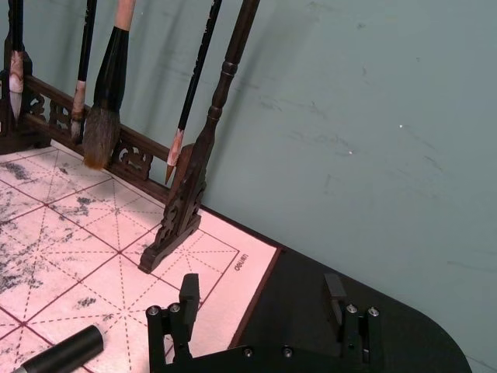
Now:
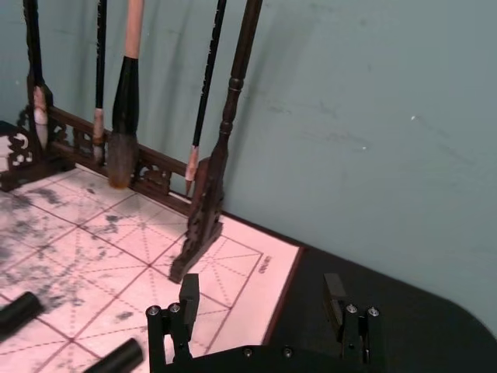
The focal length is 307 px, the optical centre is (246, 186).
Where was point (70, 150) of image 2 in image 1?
[45, 124]
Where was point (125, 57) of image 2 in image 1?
[115, 28]
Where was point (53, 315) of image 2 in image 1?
[6, 295]
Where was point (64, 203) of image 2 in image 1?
[32, 180]
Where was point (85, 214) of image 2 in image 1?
[54, 193]
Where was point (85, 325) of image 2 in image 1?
[40, 308]
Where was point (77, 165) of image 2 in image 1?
[52, 143]
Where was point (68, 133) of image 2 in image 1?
[45, 106]
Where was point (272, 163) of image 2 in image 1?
[257, 160]
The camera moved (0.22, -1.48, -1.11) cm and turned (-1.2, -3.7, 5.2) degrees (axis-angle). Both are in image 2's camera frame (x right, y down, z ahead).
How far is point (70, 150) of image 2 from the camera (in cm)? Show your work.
In image 1: (45, 124)
Lens distortion: small
Without the rotation = (45, 124) rotated by (1.2, 3.7, -5.2) degrees = (67, 137)
Parallax in y = 137 - 150 = -13 px
Pixels from centre = 137 - 186 = -49 px
Depth = (focal length * move down - pixels from centre * move ahead) / parallax = (307 * (-1.48) - (-49) * (-1.11)) / (-13) = (-454.36 - 54.39) / (-13) = -508.75 / (-13) = 39.1 cm
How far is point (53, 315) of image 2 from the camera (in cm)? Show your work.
In image 1: (6, 295)
Lens distortion: small
Without the rotation = (6, 295) rotated by (1.2, 3.7, -5.2) degrees = (48, 302)
Parallax in y = 302 - 315 = -13 px
Pixels from centre = 302 - 186 = 116 px
Depth = (focal length * move down - pixels from centre * move ahead) / parallax = (307 * (-1.48) - 116 * (-1.11)) / (-13) = (-454.36 - (-128.76)) / (-13) = -325.6 / (-13) = 25.0 cm
